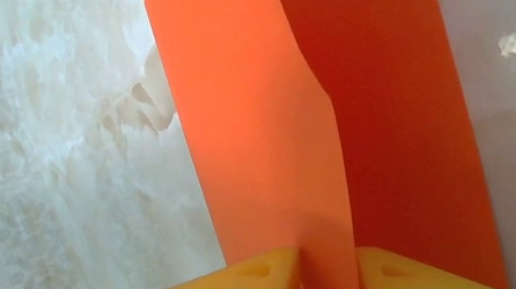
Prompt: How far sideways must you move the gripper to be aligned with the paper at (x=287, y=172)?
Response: 1.0 centimetres left.

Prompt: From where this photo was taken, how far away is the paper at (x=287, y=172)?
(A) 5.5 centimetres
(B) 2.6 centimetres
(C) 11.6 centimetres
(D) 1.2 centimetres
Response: C

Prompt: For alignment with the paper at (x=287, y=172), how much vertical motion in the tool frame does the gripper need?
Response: 0.5 centimetres up.

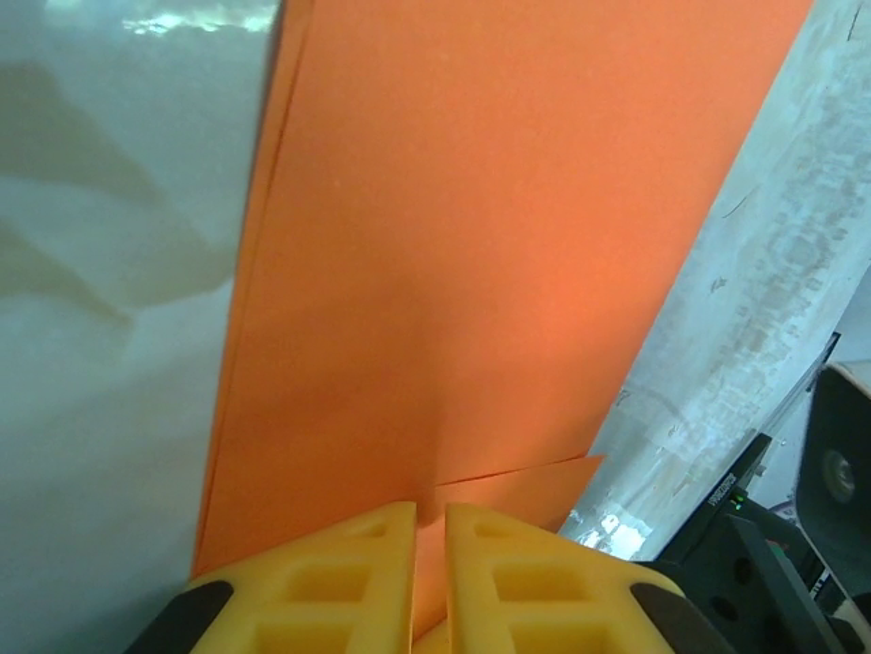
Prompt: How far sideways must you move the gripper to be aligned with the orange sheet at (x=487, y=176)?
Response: 0.7 centimetres right.

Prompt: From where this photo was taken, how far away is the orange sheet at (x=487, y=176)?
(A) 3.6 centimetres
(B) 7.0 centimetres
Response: B

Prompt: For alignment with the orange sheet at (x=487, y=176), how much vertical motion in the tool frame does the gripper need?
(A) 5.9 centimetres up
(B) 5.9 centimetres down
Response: A

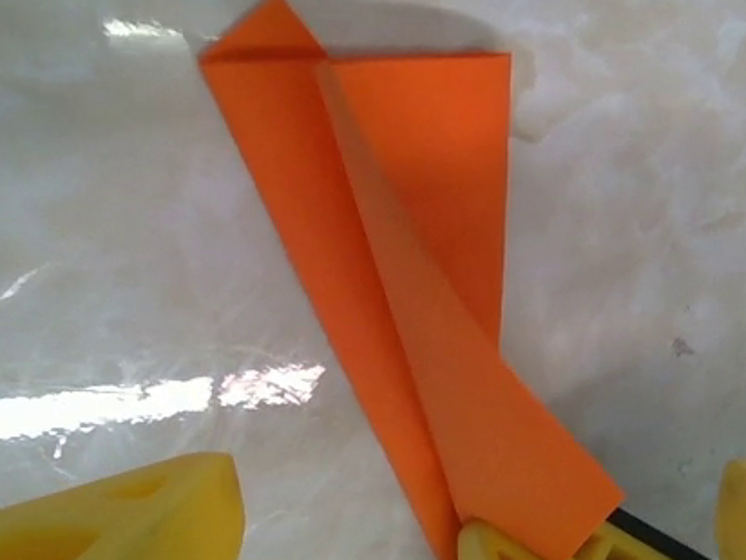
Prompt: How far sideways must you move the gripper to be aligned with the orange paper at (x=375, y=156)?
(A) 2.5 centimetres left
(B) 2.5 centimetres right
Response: A

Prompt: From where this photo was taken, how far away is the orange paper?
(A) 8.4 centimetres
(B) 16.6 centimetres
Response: B

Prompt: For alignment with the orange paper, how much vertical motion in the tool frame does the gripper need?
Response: 1.5 centimetres up.

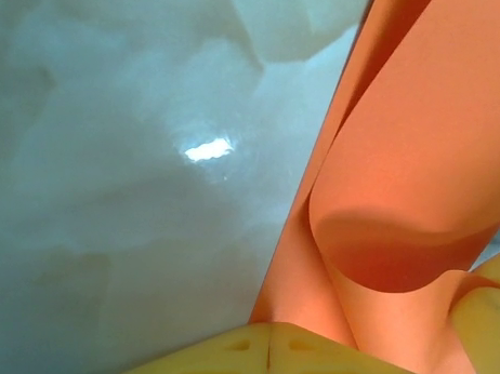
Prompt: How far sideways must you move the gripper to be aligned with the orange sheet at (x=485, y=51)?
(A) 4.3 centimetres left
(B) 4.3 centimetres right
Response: B

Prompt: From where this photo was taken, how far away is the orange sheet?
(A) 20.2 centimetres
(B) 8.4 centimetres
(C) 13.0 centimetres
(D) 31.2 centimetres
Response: B

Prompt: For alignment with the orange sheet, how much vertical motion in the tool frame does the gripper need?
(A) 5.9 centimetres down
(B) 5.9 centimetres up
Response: B

